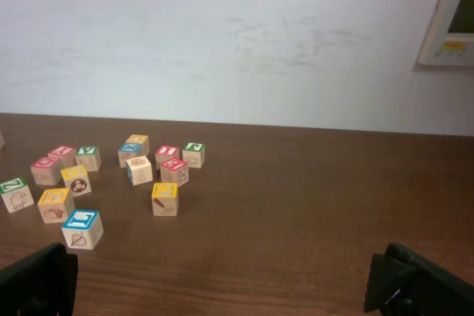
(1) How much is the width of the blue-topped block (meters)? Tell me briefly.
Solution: The blue-topped block: about 0.044 m.
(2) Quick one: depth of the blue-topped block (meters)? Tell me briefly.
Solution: 0.306 m, roughly.
